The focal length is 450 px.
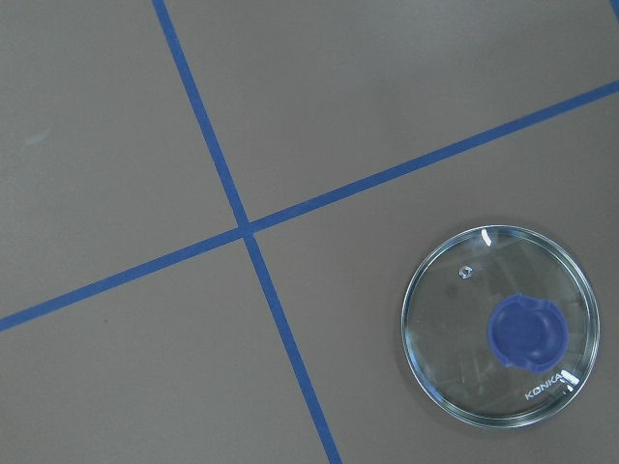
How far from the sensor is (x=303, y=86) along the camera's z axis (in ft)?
1.34

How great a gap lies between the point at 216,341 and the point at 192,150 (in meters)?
0.17

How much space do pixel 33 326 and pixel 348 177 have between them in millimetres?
303

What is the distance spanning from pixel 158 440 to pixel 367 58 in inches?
15.13

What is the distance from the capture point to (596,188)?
0.41m

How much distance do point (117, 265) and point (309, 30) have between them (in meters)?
0.27

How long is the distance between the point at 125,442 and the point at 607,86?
540mm

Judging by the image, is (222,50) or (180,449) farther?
(222,50)

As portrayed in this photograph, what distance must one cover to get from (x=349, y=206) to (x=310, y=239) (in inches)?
1.80

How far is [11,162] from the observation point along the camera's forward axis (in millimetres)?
395

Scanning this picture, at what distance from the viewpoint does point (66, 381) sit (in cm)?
38.3

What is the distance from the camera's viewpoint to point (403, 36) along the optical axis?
1.363 ft

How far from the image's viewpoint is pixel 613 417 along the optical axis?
39.6 cm

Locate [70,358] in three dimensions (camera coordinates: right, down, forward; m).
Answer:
(-0.205, 0.107, 0.384)

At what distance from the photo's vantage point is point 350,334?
0.39 meters

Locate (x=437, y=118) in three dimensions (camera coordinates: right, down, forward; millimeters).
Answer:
(117, -106, 411)

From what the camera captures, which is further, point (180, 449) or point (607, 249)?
point (607, 249)

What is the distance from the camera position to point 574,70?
419 millimetres

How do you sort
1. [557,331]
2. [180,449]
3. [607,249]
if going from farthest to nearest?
[607,249]
[180,449]
[557,331]

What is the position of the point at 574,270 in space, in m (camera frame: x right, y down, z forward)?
(0.236, 0.032, 0.398)

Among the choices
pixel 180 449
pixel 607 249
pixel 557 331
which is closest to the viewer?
pixel 557 331

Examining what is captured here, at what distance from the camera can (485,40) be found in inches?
16.45
